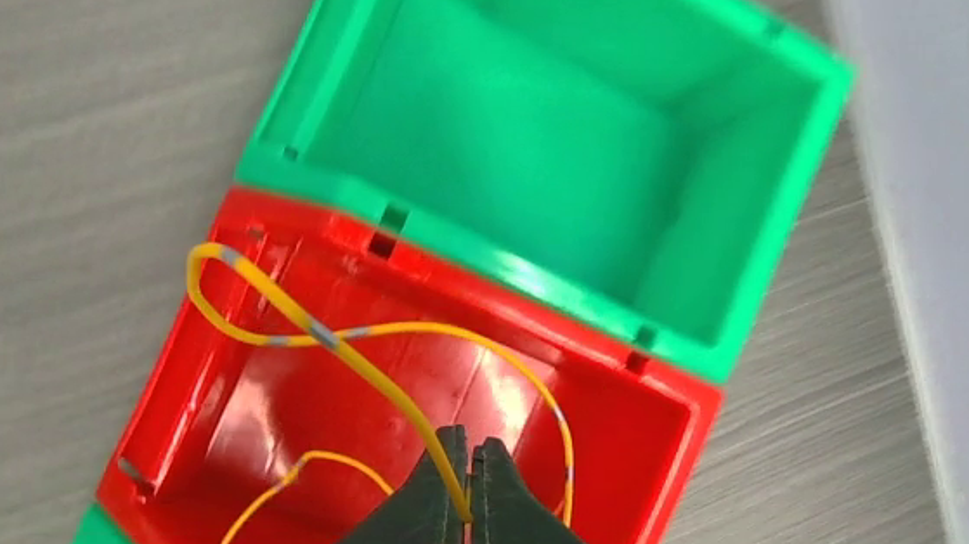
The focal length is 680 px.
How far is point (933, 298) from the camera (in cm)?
33.9
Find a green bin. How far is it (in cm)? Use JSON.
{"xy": [595, 127], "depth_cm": 29.2}
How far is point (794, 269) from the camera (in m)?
0.321
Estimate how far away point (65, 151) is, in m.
0.251
